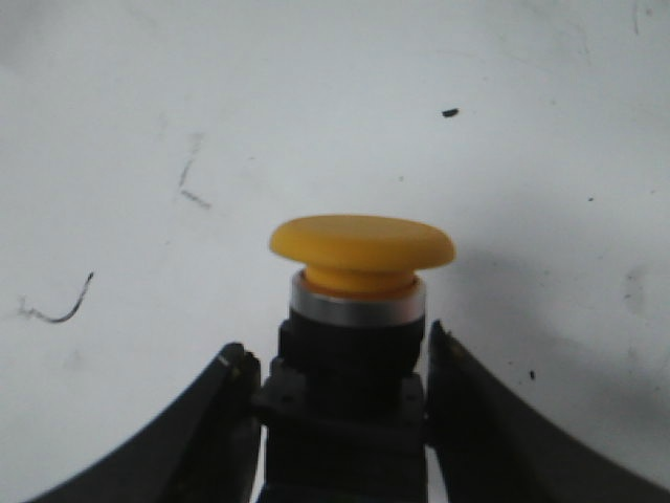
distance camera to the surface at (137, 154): 24.0 cm
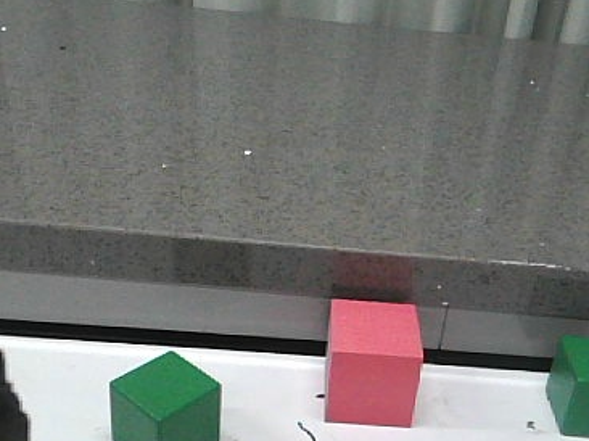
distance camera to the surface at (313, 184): 62.3 cm
